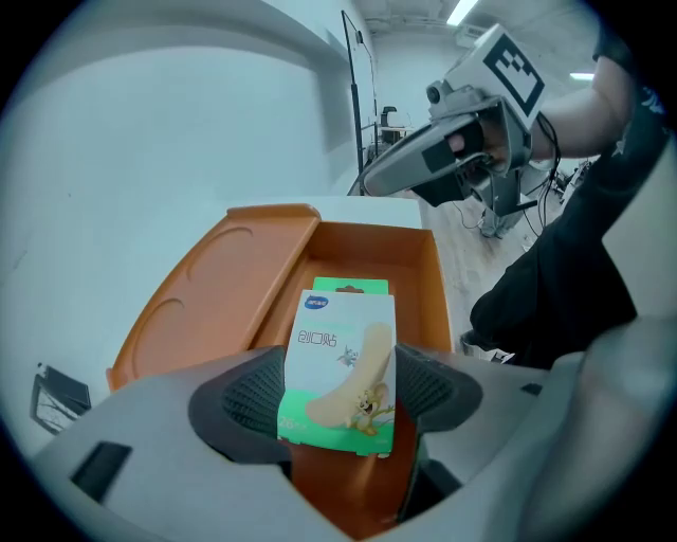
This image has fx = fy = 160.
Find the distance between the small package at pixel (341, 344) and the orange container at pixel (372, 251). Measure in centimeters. approx. 14.0 centimeters
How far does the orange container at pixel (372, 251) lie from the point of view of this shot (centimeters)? approx. 20.9 centimeters
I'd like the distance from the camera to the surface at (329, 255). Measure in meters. approx. 0.227 meters
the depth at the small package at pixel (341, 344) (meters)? approx. 0.096 meters
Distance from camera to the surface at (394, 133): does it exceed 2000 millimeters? yes
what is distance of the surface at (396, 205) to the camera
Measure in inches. approx. 13.5 inches
